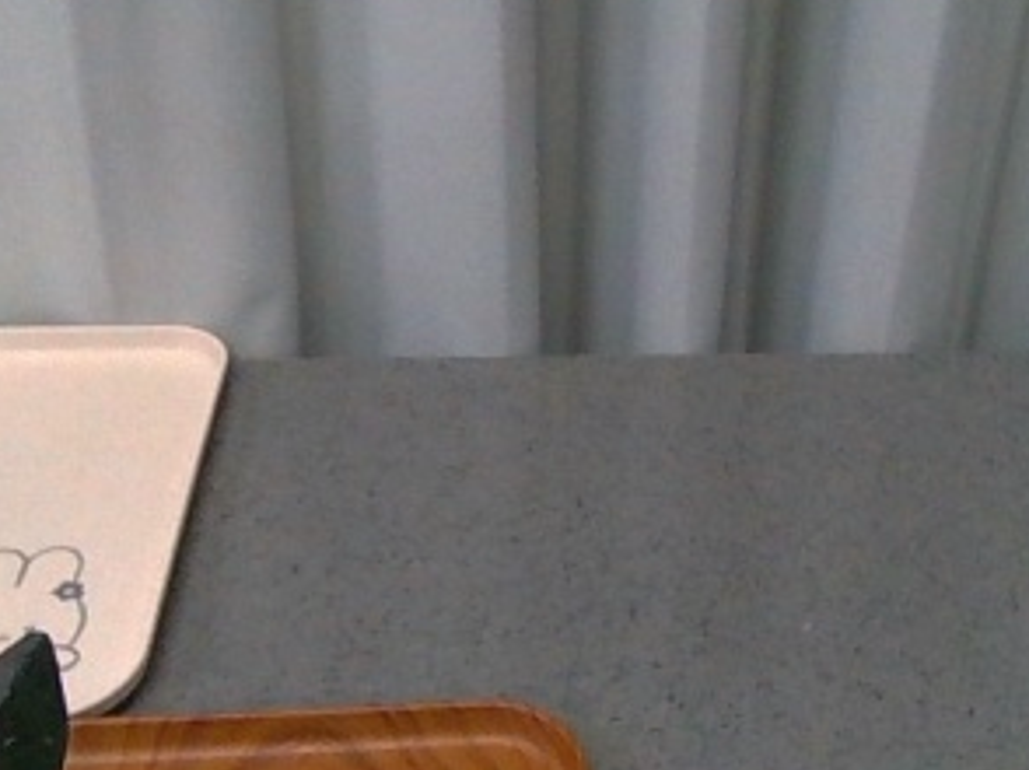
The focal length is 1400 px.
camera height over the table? 35.2 cm.
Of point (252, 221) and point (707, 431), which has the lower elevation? Point (707, 431).
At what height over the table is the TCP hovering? 28.3 cm.
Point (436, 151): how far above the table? 11.2 cm.
